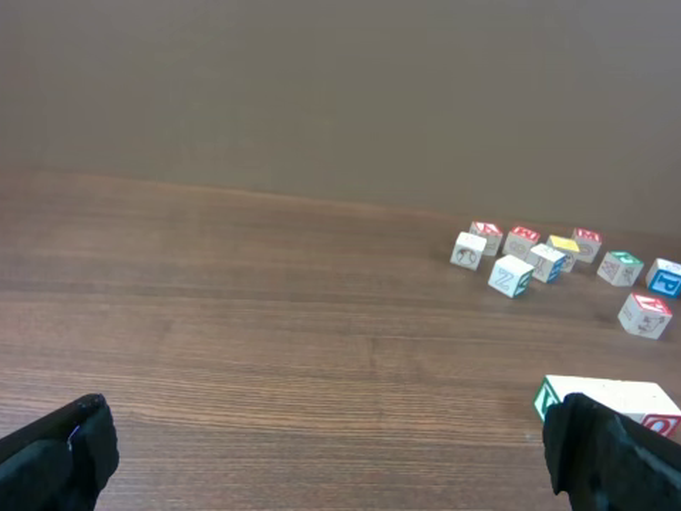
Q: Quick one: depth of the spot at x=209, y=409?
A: The camera is 11.9 in from the spot at x=209, y=409.
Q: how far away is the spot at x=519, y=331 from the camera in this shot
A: I'd say 16.9 in.
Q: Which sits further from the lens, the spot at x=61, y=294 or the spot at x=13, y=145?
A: The spot at x=13, y=145 is the more distant one.
